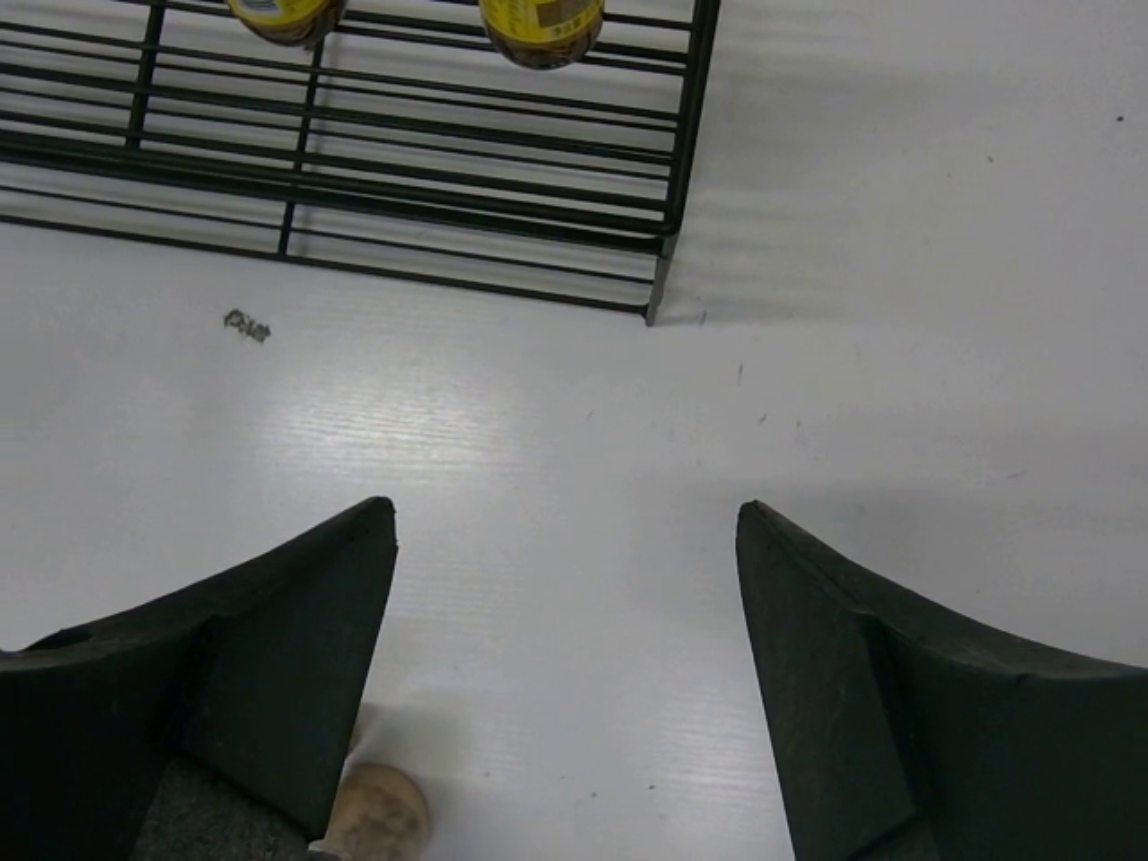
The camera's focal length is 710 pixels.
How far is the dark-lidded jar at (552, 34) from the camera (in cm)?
25.2
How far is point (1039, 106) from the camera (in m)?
0.39
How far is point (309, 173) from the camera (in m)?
0.37
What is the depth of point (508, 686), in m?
0.40
